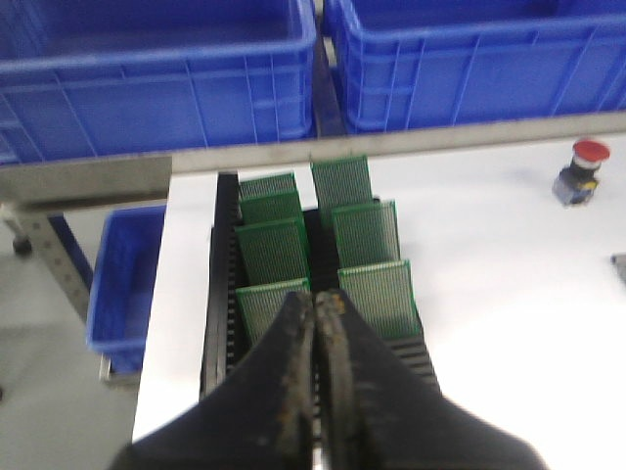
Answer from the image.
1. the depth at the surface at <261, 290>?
387 mm.
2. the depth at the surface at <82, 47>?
777 mm.
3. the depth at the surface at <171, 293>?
496 mm.
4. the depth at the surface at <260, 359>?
87 mm.
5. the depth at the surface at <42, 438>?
1102 mm.
